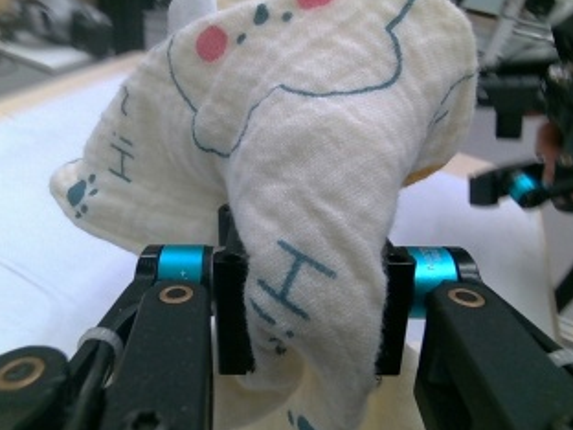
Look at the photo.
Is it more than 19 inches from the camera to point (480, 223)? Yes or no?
No
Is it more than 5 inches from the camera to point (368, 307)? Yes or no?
No
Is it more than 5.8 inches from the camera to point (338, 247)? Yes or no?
No
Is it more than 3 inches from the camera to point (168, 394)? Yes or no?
No
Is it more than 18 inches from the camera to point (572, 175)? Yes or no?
No
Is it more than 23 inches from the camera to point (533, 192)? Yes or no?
No
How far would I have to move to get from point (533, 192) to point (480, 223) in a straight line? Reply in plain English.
Estimated: 6.0 inches.
